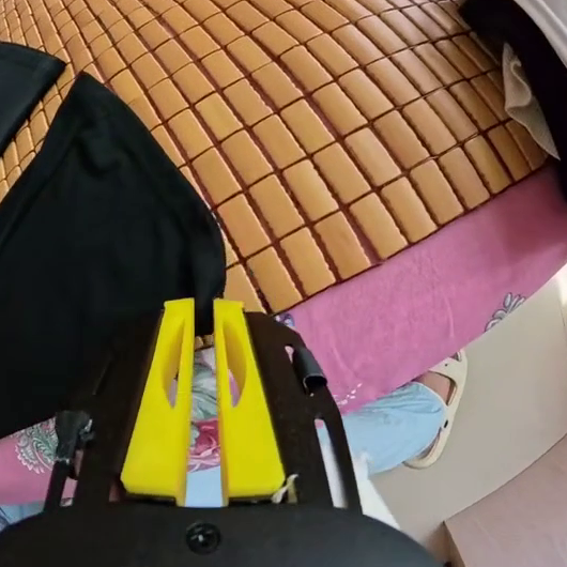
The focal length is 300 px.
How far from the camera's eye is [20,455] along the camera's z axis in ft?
0.575

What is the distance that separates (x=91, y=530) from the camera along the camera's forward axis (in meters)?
0.034

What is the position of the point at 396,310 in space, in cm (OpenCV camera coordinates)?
(6.4, 1.4, 16.6)

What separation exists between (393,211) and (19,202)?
0.884ft

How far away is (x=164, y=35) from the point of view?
17.4 centimetres

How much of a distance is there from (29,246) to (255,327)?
7.96 inches

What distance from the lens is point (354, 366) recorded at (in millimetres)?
170

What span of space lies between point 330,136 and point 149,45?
0.517 feet

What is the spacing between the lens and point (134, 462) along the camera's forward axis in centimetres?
5.3

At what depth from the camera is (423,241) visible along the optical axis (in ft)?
0.534

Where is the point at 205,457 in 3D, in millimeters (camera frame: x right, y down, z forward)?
(-49, 121, 182)

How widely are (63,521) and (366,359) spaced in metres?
0.162

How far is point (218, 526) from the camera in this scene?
42mm

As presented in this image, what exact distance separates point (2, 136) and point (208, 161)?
22.0cm

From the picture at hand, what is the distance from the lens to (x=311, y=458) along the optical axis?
6.3 centimetres

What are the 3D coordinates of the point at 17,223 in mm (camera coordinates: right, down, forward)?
(-209, -54, 174)

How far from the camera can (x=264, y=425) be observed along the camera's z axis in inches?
2.71

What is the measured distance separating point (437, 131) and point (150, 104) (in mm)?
184
